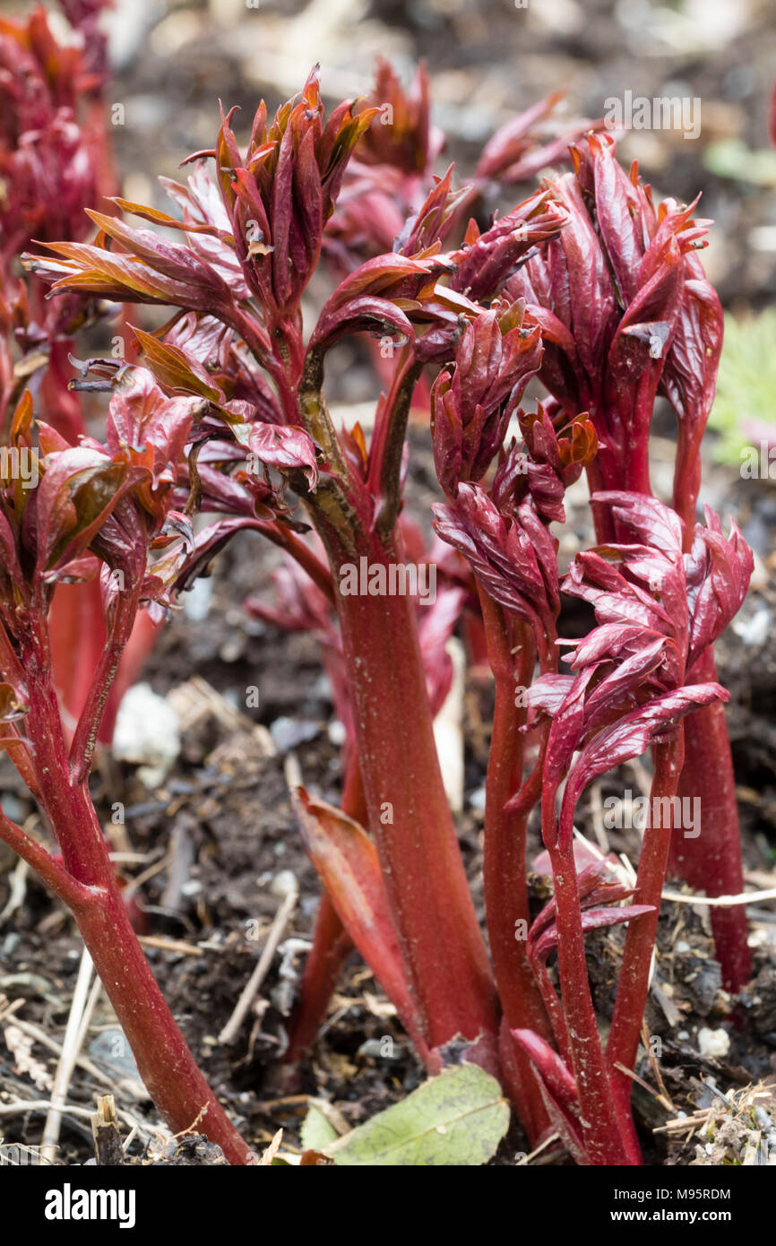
(1) Can you tell if the green leaf at (433, 1125) is closer to the camera than the small white stone at (147, 734)? Answer yes or no.
Solution: yes
(2) How far off is the red stem at (513, 865) from whoever took this picture?
Solution: 10.0 in
(3) How much distance separates the camera from the surface at (250, 553)?
Solution: 16.4 in
(4) How far away from the viewer does the surface at (83, 841) sit?
Solution: 9.3 in
(5) Checking: how far is the surface at (612, 705) from my camera right now?
Solution: 9.2 in
(6) depth of the surface at (382, 572)
Solution: 9.9 in
(7) How far apart are the green leaf at (433, 1125) and the small white stone at (147, 734) in real space, point to point?
Solution: 5.0 in
